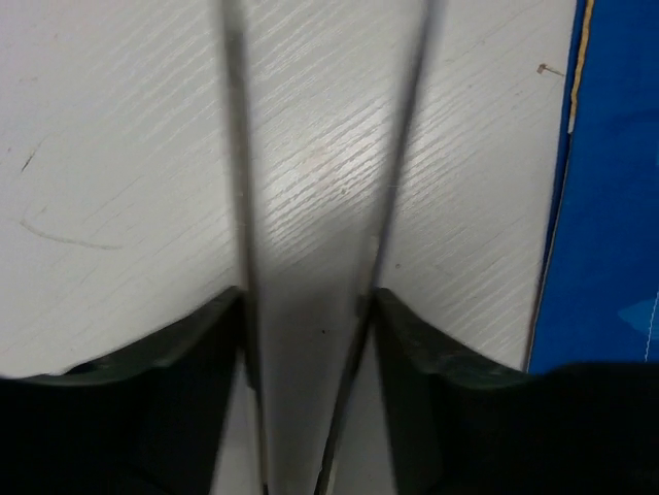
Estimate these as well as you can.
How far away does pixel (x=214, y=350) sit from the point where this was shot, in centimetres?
11.3 centimetres
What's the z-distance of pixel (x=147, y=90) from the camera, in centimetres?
15.1 centimetres
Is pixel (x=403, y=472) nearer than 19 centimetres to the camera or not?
yes
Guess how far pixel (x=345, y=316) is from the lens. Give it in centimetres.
15.3 centimetres
